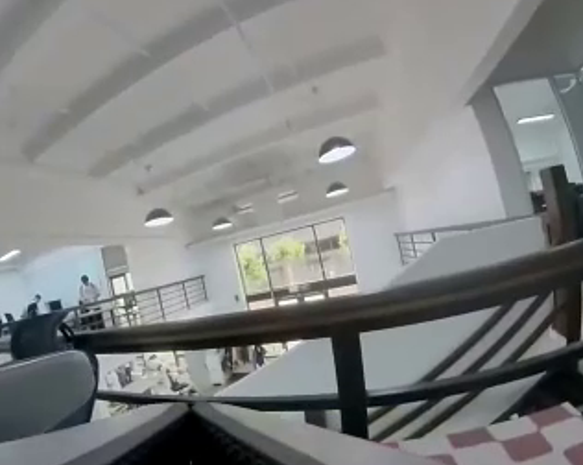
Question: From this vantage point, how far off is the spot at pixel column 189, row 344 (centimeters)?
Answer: about 62.3 cm

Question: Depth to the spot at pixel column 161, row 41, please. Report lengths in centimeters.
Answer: about 266.2 cm

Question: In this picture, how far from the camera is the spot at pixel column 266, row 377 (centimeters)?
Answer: about 195.8 cm

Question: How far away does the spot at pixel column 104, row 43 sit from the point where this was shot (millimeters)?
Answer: about 2250 mm

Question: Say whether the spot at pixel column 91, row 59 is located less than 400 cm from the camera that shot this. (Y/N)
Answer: Y

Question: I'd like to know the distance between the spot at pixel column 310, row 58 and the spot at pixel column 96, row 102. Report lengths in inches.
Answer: about 115.0 in

